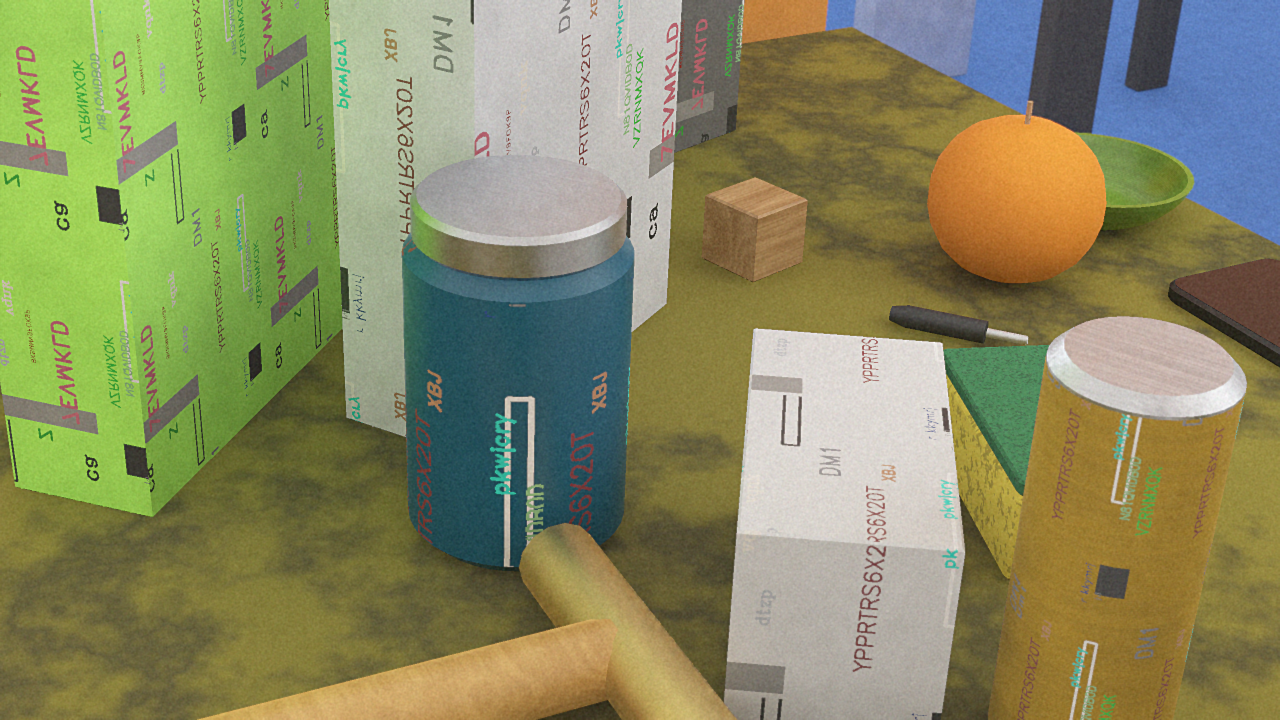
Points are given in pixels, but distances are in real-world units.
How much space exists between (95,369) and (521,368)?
152 millimetres

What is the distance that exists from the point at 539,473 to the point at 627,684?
0.290 ft

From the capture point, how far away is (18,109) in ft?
1.943

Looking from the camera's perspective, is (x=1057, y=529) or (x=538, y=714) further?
(x=538, y=714)

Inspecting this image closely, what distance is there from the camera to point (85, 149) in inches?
23.28

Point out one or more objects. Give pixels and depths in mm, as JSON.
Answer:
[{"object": "plug", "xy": [950, 325], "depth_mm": 793}, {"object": "can", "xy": [1116, 521], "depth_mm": 499}]

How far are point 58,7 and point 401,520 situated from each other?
0.209 meters

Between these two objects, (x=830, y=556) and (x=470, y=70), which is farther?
(x=470, y=70)

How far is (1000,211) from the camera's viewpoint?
0.806 metres

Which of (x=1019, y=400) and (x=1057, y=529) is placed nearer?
(x=1057, y=529)

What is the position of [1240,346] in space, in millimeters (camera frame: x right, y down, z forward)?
(258, -6, 802)

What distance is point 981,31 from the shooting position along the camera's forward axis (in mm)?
4136

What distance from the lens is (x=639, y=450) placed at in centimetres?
70.7

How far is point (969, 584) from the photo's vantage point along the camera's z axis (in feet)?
2.094

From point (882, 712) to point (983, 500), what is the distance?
130 millimetres

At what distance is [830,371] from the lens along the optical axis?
611mm

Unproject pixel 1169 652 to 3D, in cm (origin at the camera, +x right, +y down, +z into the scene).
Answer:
(14.9, 8.2, 52.4)

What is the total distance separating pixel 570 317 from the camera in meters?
0.587
